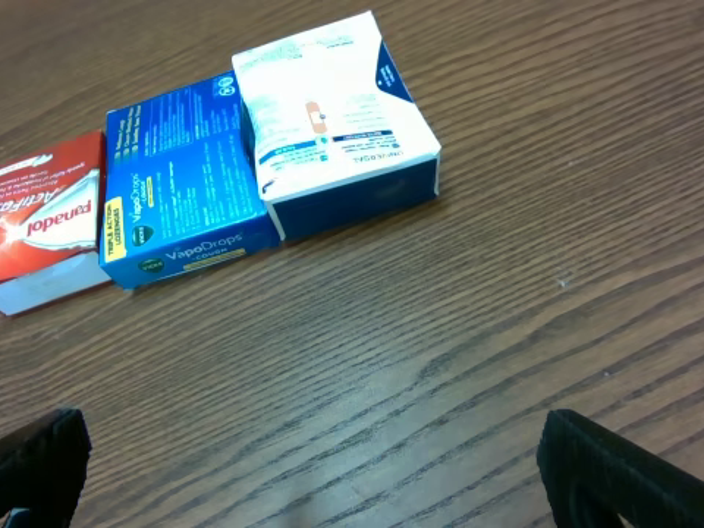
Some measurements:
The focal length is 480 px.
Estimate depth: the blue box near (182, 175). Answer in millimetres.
221mm.
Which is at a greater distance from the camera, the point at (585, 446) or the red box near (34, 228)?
The red box near (34, 228).
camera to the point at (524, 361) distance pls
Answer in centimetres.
18.3cm.
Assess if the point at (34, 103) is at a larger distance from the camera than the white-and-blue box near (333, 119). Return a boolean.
True
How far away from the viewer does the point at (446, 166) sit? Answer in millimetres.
236mm.
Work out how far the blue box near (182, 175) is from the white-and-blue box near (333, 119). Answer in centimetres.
7.6cm.
